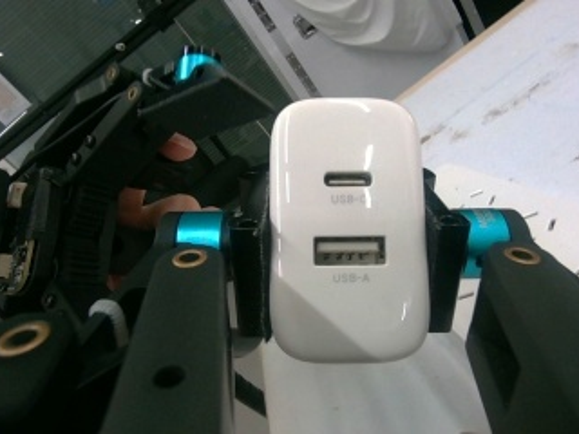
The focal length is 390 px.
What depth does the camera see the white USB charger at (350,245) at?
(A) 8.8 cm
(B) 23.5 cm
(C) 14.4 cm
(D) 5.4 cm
(A) 8.8 cm
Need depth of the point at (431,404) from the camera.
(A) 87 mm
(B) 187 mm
(B) 187 mm
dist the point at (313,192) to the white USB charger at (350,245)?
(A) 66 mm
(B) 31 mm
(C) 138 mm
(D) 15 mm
(D) 15 mm
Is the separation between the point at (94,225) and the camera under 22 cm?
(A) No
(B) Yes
(B) Yes
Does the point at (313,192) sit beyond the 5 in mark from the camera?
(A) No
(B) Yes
(A) No
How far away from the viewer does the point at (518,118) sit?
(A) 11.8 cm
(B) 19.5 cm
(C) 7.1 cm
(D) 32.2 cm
(D) 32.2 cm
